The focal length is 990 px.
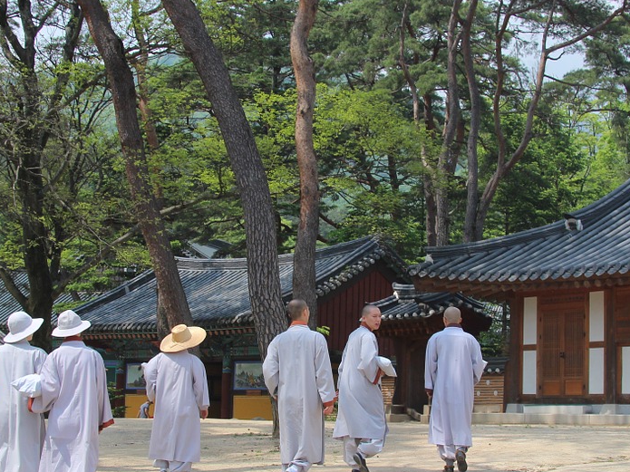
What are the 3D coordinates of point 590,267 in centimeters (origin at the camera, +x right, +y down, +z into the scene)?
(461, 53, 1641)

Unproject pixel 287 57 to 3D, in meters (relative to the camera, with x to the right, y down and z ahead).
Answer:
(-0.80, -5.29, 29.64)

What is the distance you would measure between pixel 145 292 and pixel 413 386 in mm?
10653

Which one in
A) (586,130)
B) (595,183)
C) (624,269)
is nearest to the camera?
(624,269)

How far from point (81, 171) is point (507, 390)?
9.73 meters

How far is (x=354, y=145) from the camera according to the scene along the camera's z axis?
2179cm

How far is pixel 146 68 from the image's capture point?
63.6 ft

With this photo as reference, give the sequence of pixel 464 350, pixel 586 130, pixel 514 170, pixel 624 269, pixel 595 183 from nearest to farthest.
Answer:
1. pixel 464 350
2. pixel 624 269
3. pixel 514 170
4. pixel 595 183
5. pixel 586 130

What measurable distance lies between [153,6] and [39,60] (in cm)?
374

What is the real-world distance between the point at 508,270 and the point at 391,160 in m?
11.8

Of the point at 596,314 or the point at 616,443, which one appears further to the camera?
the point at 596,314

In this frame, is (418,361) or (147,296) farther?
(147,296)

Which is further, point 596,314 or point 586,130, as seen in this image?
point 586,130

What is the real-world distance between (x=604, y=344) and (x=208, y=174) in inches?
306

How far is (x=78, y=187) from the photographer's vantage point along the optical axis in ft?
66.6

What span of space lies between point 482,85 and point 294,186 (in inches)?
458

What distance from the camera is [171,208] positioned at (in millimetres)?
17529

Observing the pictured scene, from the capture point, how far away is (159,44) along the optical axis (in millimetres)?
18449

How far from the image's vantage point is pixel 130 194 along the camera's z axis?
16.7m

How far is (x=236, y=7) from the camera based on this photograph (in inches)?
817

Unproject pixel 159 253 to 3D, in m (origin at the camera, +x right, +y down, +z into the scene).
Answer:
(-2.33, 0.26, 14.91)

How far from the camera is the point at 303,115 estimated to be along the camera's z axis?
13956 mm

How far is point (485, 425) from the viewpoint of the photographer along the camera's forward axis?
16.7m
